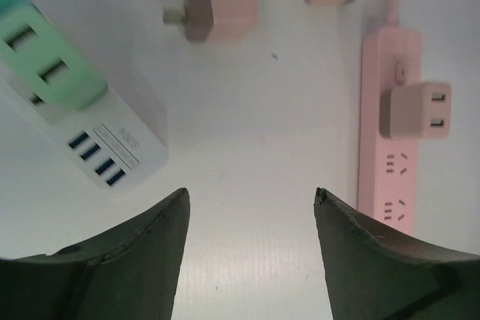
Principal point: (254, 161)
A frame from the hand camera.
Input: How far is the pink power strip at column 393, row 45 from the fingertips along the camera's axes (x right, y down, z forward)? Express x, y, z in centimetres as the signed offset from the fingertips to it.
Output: (11.9, -11.6, 9.1)
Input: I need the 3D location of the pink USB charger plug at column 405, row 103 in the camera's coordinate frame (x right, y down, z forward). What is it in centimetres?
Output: (11.3, -4.3, 21.3)
